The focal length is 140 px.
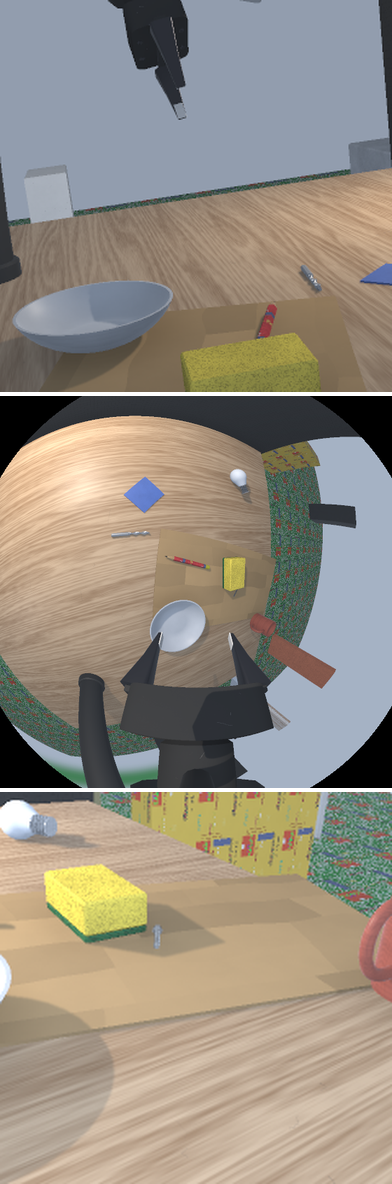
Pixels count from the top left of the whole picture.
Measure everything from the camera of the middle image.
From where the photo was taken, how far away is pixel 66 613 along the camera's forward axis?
230 millimetres

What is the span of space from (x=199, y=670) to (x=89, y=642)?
415 millimetres

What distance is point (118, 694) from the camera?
356mm

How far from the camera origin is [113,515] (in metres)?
0.232

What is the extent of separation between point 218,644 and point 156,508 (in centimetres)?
48.4

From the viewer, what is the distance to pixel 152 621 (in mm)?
310

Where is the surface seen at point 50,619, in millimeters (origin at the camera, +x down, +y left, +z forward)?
(65, 353, 207)

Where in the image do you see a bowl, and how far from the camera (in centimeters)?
[178,625], 38.4 centimeters

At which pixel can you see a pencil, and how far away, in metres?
[188, 562], 0.337 metres

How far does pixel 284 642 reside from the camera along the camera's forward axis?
6.504 feet

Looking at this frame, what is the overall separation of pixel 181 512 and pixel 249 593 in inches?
14.44

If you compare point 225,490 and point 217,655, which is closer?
point 225,490

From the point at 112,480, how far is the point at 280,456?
161.1cm

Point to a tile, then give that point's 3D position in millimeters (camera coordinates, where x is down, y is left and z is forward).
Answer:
(143, 494), at (-215, 115, 244)

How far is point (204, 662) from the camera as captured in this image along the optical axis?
50.2cm

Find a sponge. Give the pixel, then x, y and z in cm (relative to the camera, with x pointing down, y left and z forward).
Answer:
(233, 573), at (-5.2, -10.5, 38.2)

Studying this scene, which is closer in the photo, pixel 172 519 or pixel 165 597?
pixel 172 519

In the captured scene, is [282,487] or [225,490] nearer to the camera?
[225,490]

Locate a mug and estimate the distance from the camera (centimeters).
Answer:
[262, 625], 50.6 centimeters

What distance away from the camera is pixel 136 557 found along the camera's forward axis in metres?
0.287

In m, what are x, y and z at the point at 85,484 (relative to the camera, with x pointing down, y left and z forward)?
(-0.230, 0.238, 0.171)

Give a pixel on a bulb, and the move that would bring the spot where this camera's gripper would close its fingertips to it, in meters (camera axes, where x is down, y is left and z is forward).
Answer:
(239, 479), offset (-0.368, -0.125, 0.158)

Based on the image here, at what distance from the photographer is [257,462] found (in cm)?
35.1
